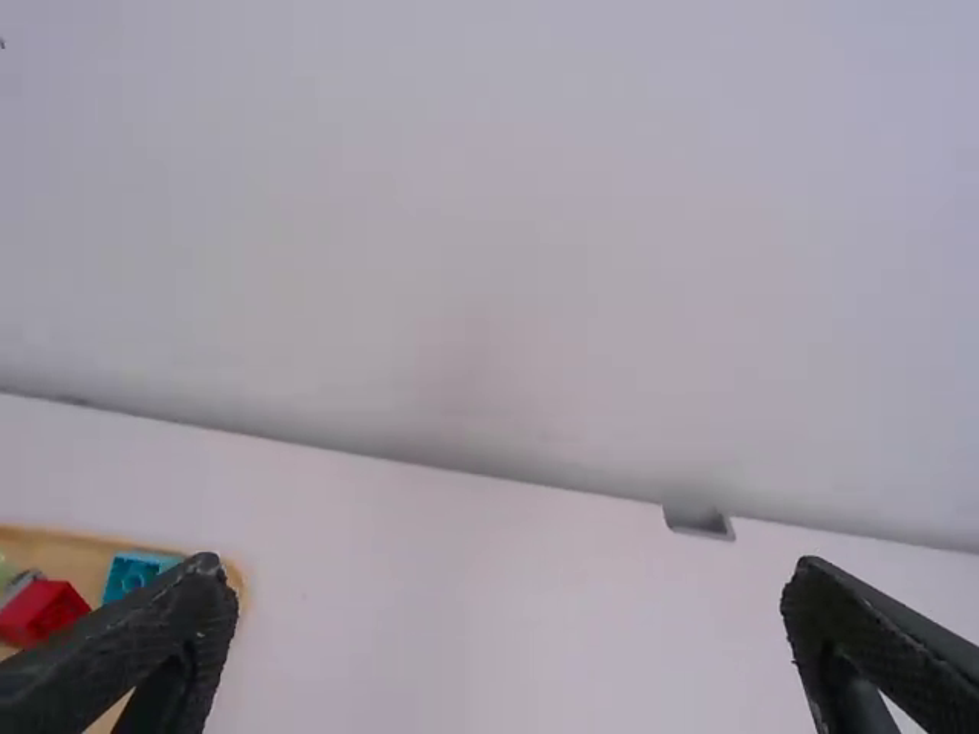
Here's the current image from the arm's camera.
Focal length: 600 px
What's the horizontal direction, as seen in this image, that the tan tray located at (77, 558) should be moved to line up with the gripper? Answer: Right.
Along the horizontal axis, is the gripper to the left of the block located at (133, 569)? Write 1 for yes and 0 for no. Answer: 0
Is 0.4 m of forward travel enough to carry the fingertips beyond the point where they line up with the block located at (133, 569)? Write 1 for yes and 0 for no. Answer: 1
In the direction the gripper is pointing, would moving 0.3 m take the fingertips beyond the tan tray located at (77, 558)? Write 1 for yes and 0 for no. Answer: 1
